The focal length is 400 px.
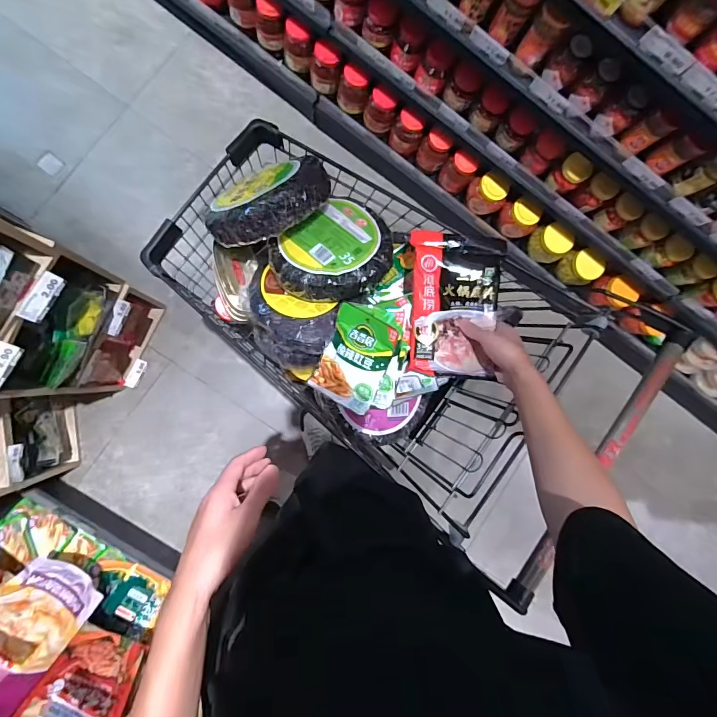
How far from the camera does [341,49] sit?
41.49 inches

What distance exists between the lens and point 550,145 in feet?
3.242

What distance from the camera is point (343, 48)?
1.049 m

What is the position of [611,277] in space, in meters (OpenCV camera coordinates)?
(0.750, -0.240, 1.184)

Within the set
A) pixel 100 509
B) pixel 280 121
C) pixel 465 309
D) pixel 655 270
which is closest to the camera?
pixel 465 309

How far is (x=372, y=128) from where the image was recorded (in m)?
1.218

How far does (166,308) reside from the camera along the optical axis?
4.186ft

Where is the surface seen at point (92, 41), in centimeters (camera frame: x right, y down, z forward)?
(-84.3, -100.6, 126.8)

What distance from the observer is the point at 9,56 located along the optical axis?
1.230 m

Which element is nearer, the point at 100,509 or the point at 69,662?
the point at 69,662

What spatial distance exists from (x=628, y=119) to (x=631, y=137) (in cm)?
4.2

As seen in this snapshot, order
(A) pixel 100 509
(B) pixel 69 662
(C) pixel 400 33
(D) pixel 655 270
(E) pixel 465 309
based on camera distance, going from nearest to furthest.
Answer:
(E) pixel 465 309
(B) pixel 69 662
(C) pixel 400 33
(D) pixel 655 270
(A) pixel 100 509

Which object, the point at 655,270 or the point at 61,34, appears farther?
the point at 61,34

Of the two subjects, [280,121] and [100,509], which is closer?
[100,509]

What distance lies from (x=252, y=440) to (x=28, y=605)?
0.637 metres

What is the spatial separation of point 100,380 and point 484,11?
1.319 metres

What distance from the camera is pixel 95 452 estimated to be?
124.6 cm

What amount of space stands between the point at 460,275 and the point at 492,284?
5.3 centimetres

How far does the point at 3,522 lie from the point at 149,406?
1.468 feet

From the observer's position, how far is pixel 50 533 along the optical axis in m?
1.056

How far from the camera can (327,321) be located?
650 mm

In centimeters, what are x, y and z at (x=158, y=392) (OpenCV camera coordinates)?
(-64.1, 10.7, 128.1)

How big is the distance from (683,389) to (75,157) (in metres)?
2.175
